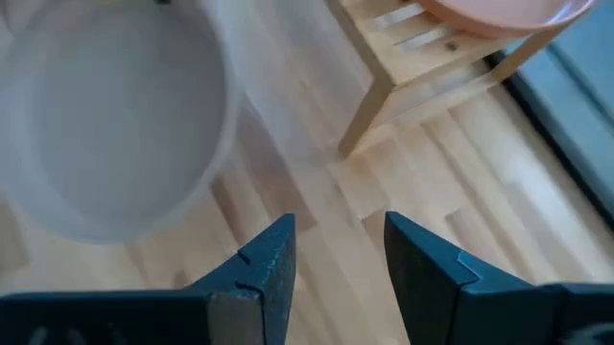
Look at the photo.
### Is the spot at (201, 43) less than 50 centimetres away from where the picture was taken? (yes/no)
yes

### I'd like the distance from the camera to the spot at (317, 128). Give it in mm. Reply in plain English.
Seen from the camera, the spot at (317, 128) lies at a depth of 380 millimetres.

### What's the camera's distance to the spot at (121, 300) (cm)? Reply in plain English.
The spot at (121, 300) has a depth from the camera of 3.4 centimetres.

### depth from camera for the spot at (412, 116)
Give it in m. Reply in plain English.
Looking through the camera, the spot at (412, 116) is about 0.396 metres away.

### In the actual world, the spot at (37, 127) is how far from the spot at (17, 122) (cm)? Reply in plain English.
Straight-line distance, the spot at (37, 127) to the spot at (17, 122): 1.1 centimetres.

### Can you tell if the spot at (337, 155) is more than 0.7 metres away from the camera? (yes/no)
no

